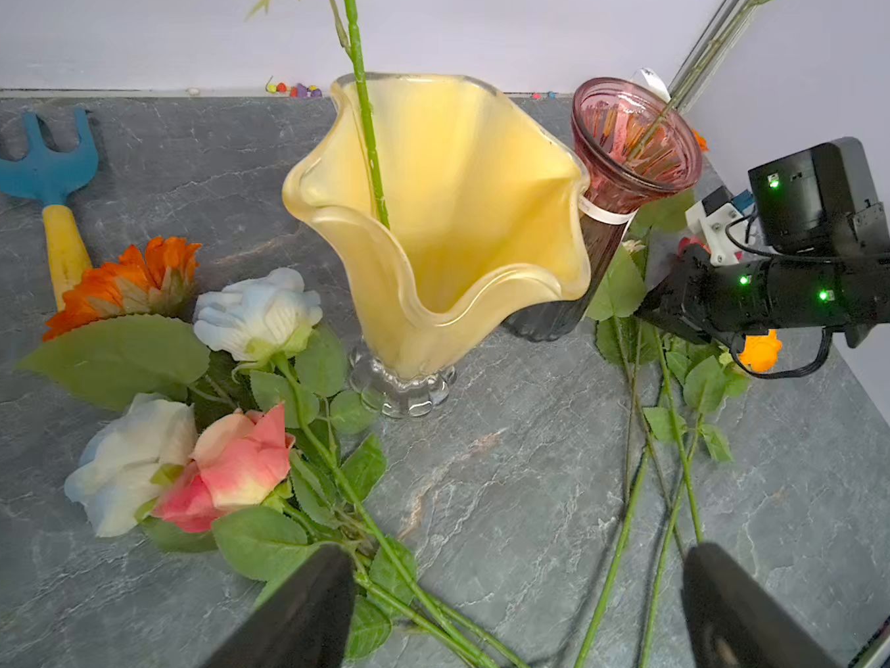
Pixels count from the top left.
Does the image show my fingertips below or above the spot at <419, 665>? Above.
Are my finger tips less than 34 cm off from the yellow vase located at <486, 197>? Yes.
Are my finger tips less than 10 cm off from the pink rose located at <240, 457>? No.
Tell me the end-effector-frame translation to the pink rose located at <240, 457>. Left 16.4 cm / down 10.6 cm / forward 14.2 cm.
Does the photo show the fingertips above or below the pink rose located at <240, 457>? Below.
